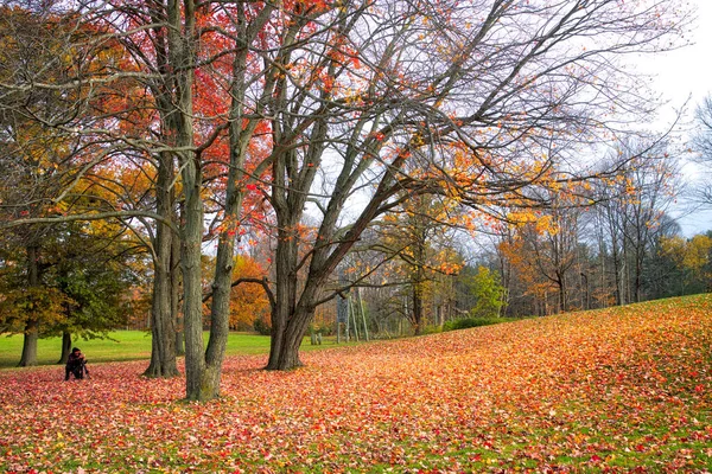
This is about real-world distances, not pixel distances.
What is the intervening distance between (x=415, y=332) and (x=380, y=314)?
29.4 ft

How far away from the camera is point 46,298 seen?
2153 cm

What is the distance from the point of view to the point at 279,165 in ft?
47.2

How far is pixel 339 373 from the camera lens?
13.4 metres

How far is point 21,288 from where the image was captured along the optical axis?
21.8m

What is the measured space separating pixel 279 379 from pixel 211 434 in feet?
18.8

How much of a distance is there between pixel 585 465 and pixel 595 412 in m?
2.68

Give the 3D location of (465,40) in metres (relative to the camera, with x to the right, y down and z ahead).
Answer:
(1.38, -2.47, 6.62)

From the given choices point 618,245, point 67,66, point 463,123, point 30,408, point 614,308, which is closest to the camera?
point 67,66

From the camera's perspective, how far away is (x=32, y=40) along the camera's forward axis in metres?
5.97

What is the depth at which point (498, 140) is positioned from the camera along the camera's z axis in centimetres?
791

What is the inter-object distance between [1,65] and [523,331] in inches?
702

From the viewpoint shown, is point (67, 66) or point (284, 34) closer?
point (67, 66)

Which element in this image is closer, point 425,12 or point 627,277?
point 425,12

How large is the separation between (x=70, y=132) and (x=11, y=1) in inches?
121

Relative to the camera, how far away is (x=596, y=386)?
31.2 ft

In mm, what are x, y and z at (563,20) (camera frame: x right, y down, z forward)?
(3317, -3470, 8445)

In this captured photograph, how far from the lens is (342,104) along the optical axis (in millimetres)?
6797

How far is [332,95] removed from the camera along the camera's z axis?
948 centimetres

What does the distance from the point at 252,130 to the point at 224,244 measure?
2.17m

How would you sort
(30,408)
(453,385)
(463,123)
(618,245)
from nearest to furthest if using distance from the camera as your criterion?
1. (463,123)
2. (30,408)
3. (453,385)
4. (618,245)

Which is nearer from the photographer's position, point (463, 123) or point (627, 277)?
point (463, 123)

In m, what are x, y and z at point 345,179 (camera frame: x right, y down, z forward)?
(-0.27, -1.52, 13.90)
